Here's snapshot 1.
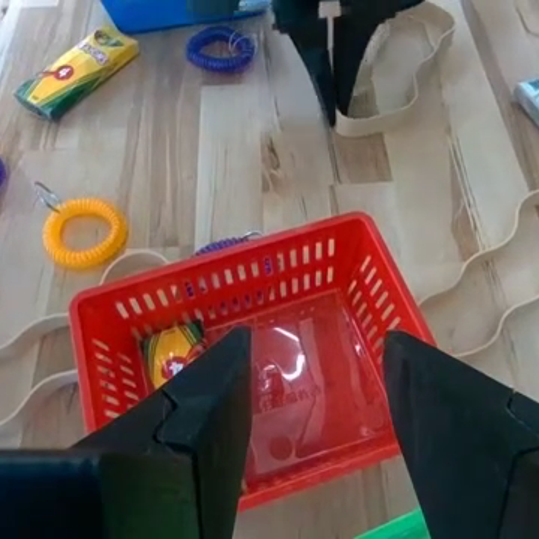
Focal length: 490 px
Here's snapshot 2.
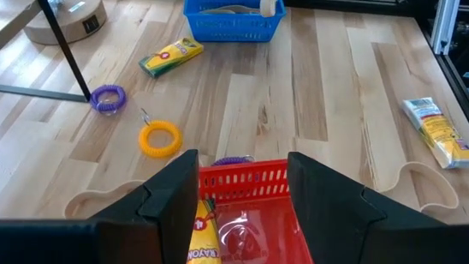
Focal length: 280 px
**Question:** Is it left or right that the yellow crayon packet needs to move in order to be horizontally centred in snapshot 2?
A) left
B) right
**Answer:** B

